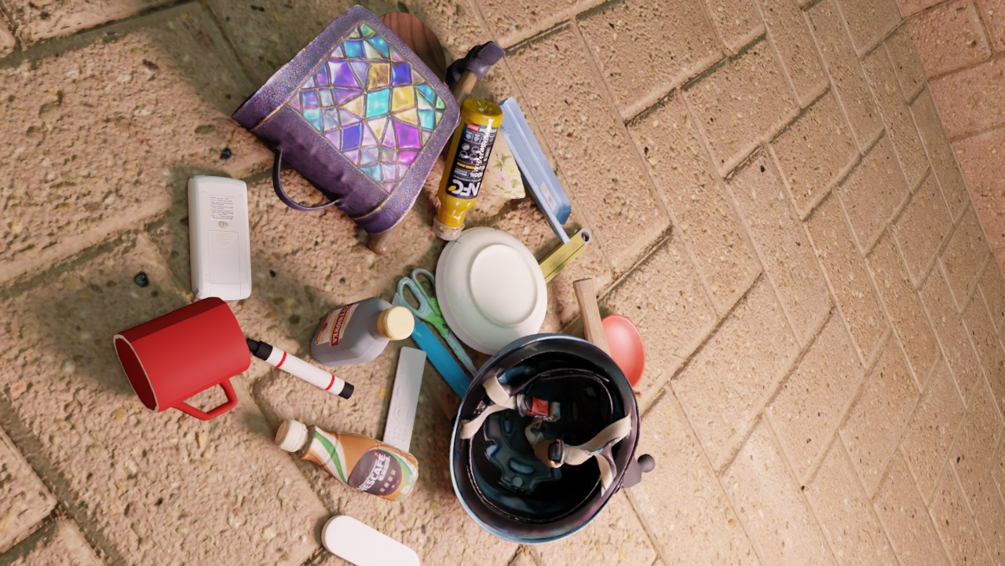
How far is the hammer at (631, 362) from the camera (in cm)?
105.3
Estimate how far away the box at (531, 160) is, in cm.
104.4
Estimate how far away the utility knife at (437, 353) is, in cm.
94.0
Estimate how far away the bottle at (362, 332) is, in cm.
79.8
